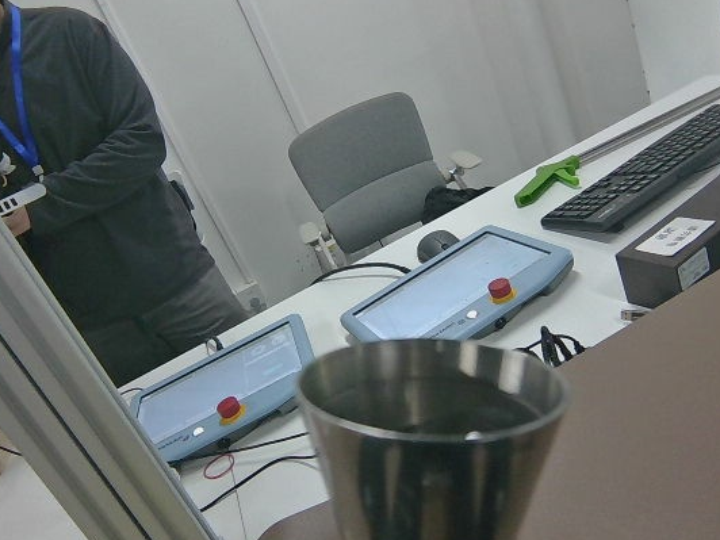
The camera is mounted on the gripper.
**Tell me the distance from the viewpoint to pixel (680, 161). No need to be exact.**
3 ft

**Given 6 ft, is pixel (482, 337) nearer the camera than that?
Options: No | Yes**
Yes

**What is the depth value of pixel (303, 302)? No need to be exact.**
4 ft

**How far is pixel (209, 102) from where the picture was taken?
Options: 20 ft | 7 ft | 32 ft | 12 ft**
7 ft

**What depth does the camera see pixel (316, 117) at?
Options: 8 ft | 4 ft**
8 ft

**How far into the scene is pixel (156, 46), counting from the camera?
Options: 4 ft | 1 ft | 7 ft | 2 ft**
7 ft

